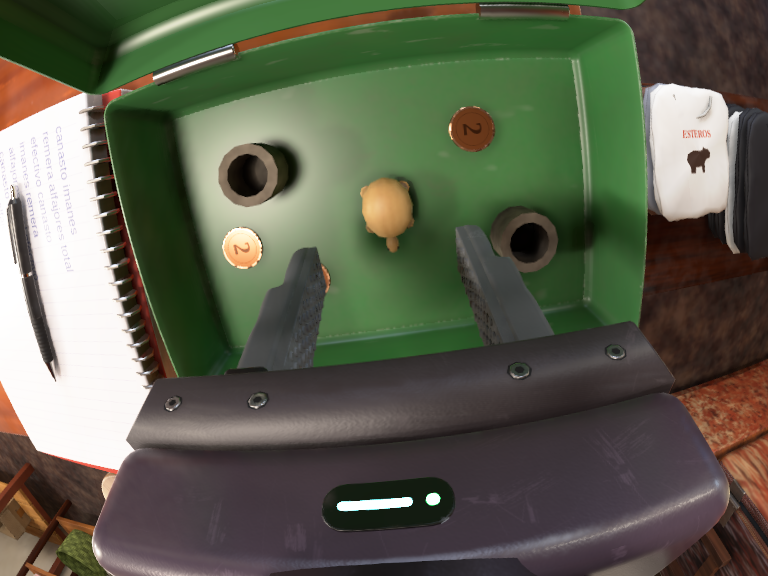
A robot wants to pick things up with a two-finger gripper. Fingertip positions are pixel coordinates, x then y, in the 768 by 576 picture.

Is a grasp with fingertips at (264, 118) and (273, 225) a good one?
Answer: Yes

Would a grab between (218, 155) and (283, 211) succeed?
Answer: Yes

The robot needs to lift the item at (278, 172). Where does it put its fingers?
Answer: [[246, 125], [269, 220]]

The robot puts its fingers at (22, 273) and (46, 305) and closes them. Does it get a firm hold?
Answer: No

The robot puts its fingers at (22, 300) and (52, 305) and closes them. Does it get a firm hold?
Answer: Yes

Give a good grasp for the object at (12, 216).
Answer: [[15, 269], [41, 264]]

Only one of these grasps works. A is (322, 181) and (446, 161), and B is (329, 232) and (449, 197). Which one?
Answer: B

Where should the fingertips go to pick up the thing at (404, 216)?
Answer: [[344, 218], [432, 208]]

